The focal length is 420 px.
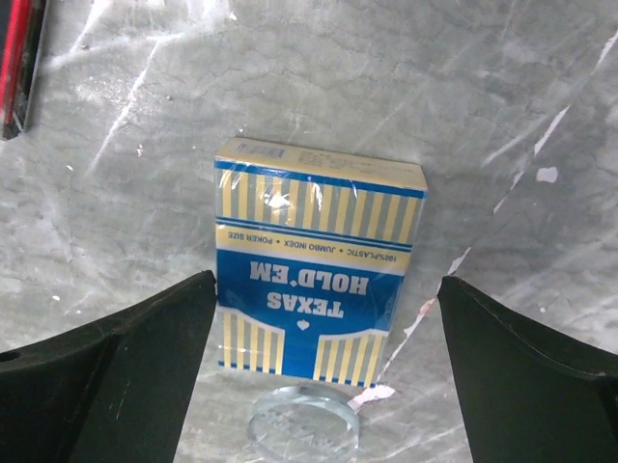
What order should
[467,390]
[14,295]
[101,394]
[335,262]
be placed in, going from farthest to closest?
[14,295], [335,262], [467,390], [101,394]

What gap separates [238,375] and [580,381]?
0.568 ft

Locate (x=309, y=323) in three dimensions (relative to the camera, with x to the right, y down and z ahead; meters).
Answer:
(0.000, 0.032, 0.148)

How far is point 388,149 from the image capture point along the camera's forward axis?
5.52 inches

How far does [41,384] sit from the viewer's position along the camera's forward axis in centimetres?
6.8

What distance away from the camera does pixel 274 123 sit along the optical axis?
5.57 inches

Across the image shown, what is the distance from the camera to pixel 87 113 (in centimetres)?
14.8

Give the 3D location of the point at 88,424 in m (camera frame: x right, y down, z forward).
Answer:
(-0.040, 0.035, 0.080)

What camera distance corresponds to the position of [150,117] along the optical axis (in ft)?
0.48

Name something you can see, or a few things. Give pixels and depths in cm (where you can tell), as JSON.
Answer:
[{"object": "blue-white card box", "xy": [316, 256], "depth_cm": 13.4}, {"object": "clear disc", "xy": [303, 425]}]

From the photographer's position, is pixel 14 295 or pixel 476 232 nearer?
pixel 476 232

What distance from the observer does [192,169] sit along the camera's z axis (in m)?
0.15

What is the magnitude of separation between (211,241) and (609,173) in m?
0.15

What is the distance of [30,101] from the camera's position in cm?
14.9

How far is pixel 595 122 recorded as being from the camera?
12.6 centimetres

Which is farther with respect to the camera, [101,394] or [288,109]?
[288,109]

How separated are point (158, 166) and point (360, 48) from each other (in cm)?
8.2

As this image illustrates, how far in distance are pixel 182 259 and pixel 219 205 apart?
0.177ft
